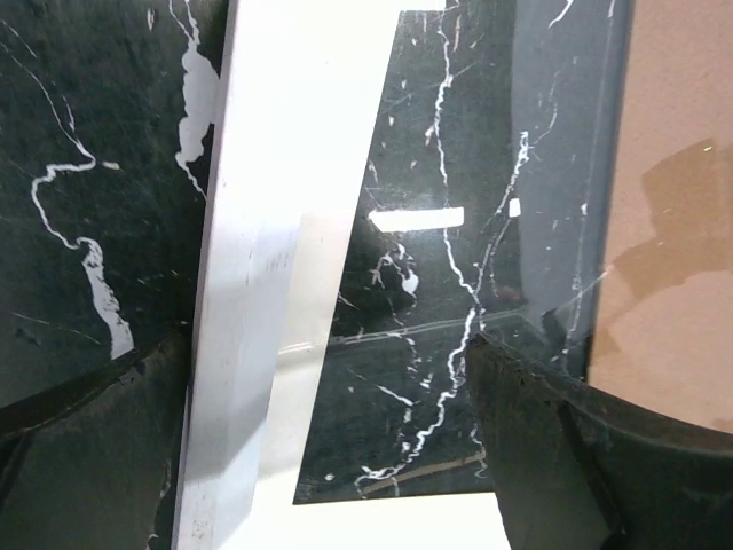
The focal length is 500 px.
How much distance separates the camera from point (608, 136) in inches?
6.70

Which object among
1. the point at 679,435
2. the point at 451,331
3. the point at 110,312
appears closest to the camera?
the point at 679,435

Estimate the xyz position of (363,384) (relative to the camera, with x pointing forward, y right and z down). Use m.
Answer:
(0.176, -0.001, 0.039)

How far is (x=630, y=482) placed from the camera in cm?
6.9

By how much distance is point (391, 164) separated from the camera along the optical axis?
0.488ft

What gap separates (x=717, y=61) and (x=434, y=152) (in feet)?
0.348

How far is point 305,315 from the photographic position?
0.513ft

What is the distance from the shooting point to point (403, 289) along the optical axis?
0.167 m

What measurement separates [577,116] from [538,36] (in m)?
0.029

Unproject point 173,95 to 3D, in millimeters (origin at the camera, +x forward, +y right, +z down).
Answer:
(122, -49, -45)

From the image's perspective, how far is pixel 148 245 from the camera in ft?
0.437

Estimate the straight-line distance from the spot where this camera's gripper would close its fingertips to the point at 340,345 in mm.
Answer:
19

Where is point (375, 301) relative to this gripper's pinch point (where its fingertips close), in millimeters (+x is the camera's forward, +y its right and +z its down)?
(16, 15, -10)

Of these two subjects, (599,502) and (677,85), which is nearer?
(599,502)

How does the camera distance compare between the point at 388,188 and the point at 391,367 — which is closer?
the point at 388,188

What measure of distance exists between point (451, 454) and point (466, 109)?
13.3cm

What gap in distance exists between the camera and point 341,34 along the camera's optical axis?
12.8cm

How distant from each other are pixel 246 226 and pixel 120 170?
3.5cm

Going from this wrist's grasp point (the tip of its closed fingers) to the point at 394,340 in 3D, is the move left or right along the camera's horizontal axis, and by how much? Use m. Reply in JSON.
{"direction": "right", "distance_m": 0.022}

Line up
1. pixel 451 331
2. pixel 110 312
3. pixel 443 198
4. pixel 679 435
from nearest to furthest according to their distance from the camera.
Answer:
pixel 679 435 → pixel 110 312 → pixel 443 198 → pixel 451 331

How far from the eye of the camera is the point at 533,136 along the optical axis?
16.1 centimetres

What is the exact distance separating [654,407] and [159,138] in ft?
0.777

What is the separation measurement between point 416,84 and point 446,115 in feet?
0.044

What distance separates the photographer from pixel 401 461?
0.642 ft

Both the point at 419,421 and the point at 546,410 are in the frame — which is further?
the point at 419,421

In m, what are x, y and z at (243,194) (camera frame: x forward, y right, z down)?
(0.126, -0.032, -0.021)

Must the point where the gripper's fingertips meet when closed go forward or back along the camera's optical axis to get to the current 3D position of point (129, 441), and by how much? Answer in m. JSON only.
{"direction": "back", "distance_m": 0.047}
